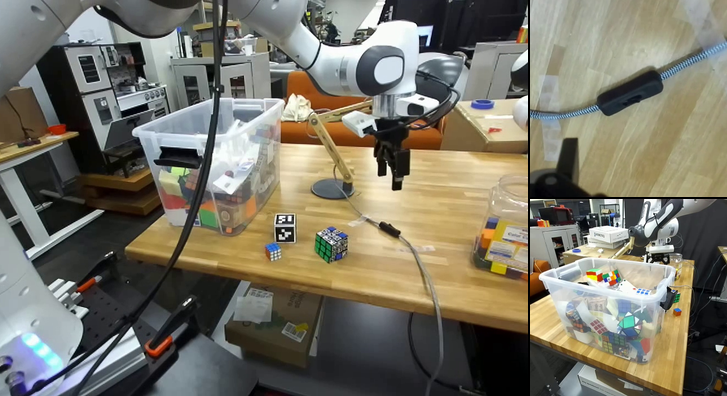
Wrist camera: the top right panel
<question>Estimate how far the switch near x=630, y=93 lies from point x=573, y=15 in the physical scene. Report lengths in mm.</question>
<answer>79 millimetres</answer>
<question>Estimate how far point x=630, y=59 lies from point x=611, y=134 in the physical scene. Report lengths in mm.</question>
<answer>75 millimetres</answer>
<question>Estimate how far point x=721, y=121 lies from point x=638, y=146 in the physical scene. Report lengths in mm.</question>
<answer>81 millimetres</answer>
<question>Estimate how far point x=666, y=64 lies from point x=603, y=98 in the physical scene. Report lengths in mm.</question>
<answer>62 millimetres</answer>
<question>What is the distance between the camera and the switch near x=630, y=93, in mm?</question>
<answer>264 millimetres</answer>
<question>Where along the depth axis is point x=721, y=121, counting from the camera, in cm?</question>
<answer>29.8 centimetres</answer>
